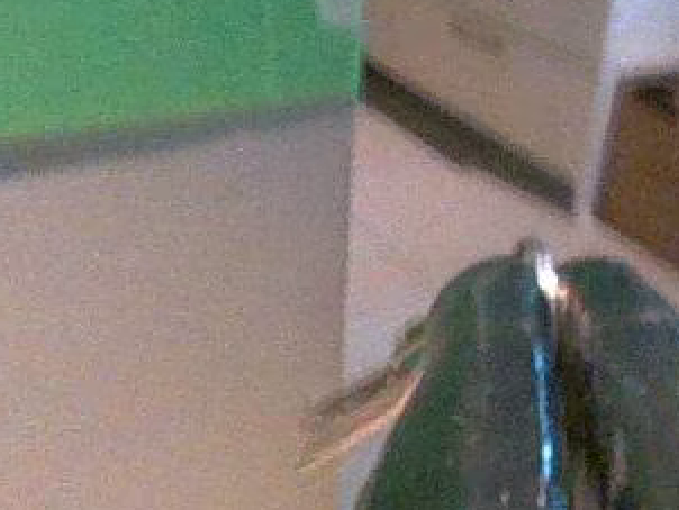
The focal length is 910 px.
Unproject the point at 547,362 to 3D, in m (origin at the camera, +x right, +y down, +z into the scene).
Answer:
(0.017, 0.009, 0.073)

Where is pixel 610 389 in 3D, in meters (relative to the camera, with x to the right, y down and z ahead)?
(0.021, 0.010, 0.069)

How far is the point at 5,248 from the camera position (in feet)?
2.135

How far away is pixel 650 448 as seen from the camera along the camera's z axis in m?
0.063

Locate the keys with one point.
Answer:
[360,405]

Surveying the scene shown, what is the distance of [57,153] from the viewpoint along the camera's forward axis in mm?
631

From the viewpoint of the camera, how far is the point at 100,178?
65.3cm

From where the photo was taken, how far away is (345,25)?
2.186ft

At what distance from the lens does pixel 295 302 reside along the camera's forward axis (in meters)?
0.772

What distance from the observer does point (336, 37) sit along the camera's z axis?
26.32 inches

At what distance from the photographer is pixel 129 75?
622mm
